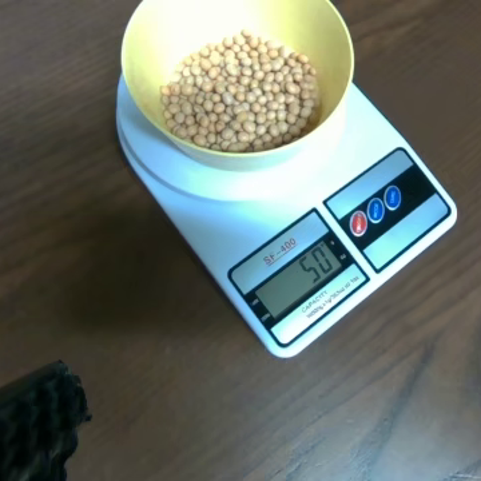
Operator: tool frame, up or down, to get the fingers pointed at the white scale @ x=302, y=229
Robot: It's down.
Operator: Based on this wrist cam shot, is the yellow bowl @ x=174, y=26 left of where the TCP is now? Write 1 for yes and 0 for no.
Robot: 1
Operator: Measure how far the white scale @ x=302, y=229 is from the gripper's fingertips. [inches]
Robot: About 6.8 inches from the white scale @ x=302, y=229.
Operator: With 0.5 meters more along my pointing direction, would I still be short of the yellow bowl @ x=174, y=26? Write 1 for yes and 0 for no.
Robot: 0
